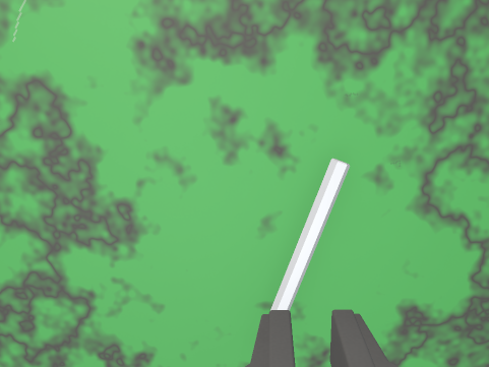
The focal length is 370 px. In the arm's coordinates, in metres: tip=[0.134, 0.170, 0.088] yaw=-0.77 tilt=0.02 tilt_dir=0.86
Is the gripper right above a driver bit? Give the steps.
Driver bit: at (311, 234)
Spot straight below the gripper: (300, 275)
Error right in the picture ≈ 0.005 m
Error up in the picture ≈ 0.017 m
Picture right, in the arm's axes = (cos(yaw), sin(yaw)) = (cos(-0.77), sin(-0.77)) = (0.718, -0.696)
Picture up, in the arm's axes = (-sin(yaw), cos(yaw)) = (0.696, 0.718)
Move = error right × picture right + error up × picture up = 0.005 × (0.718, -0.696) + 0.017 × (0.696, 0.718) = (0.015, 0.009) m
Goal = tip + move = (0.134, 0.170) + (0.015, 0.009) = (0.149, 0.179) m
Distance to move = √(0.015² + 0.009²) = 0.017 m
Lined up (within 0.02 m)? 0.017 < 0.02, so yes
